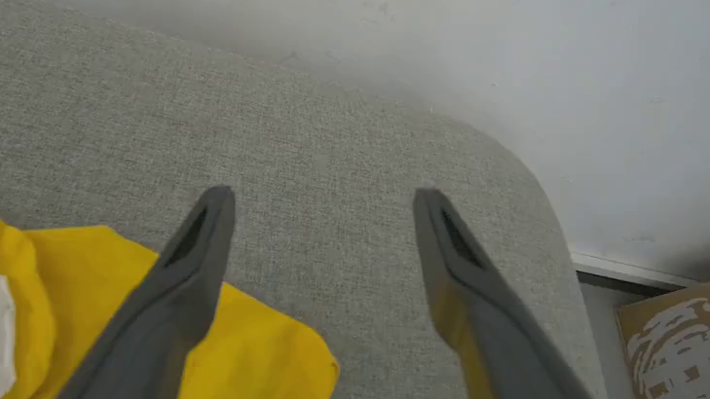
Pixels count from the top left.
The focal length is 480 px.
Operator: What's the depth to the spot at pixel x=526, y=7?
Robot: 30.0 centimeters
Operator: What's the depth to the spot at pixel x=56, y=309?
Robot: 15.7 centimeters
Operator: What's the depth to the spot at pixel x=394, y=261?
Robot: 23.5 centimeters
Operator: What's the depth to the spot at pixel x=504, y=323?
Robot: 8.2 centimeters
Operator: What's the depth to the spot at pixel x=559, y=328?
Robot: 27.1 centimeters
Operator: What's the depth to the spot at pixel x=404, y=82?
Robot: 36.6 centimeters
